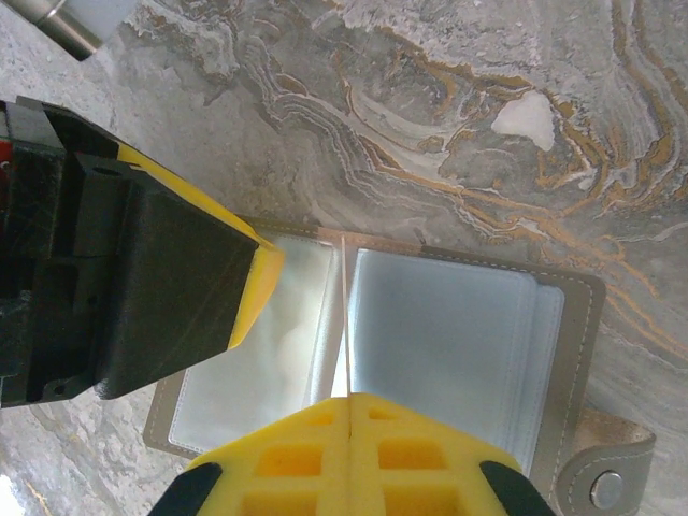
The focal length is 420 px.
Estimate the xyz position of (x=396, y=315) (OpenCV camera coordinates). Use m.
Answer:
(0.018, 0.021, 0.153)

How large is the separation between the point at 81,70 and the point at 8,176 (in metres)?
0.173

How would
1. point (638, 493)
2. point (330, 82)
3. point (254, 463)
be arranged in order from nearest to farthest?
1. point (254, 463)
2. point (638, 493)
3. point (330, 82)

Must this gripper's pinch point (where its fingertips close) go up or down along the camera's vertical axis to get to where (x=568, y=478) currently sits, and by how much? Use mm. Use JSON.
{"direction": "down", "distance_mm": 35}

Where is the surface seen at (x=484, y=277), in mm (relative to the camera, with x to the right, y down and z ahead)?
(47, 7, 143)

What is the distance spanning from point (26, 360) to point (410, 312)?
11.2 centimetres

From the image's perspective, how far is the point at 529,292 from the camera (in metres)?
0.140

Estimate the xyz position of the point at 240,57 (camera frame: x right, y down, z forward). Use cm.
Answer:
(-4.6, -8.9, 18.4)

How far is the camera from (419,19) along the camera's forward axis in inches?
6.22

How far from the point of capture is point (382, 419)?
3.15 inches

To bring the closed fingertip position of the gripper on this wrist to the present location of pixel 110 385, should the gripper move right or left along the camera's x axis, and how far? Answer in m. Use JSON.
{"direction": "left", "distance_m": 0.063}

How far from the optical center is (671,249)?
0.131 m

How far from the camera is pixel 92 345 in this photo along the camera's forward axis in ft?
0.360

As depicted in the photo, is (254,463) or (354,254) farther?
(354,254)

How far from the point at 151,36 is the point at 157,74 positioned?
0.020 meters

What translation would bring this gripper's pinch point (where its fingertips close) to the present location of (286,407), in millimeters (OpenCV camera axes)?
(-25, 25, 77)

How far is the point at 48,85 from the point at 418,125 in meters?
0.202

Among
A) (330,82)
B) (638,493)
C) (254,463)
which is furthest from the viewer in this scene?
(330,82)

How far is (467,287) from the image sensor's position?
0.144m

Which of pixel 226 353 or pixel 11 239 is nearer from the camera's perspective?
pixel 11 239

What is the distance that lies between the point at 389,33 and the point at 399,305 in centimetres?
10.5

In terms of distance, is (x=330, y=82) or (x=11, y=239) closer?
(x=11, y=239)

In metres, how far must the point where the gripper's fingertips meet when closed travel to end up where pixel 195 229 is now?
0.060

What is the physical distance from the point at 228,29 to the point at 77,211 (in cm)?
13.1

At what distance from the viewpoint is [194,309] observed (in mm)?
117

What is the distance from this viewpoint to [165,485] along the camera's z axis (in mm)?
192

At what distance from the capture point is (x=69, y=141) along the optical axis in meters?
0.125
